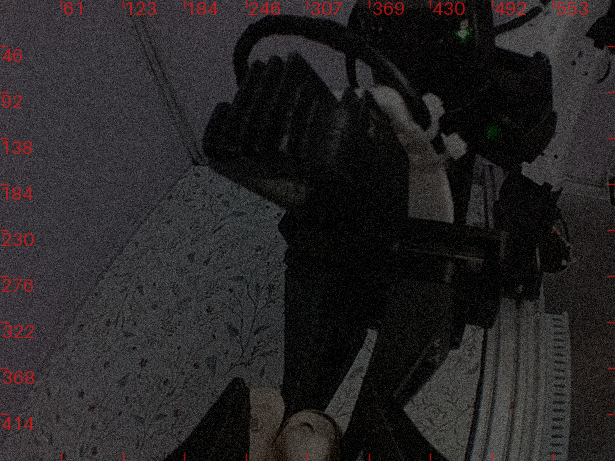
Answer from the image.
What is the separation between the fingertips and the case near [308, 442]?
The separation between the fingertips and the case near [308, 442] measures 1.7 cm.
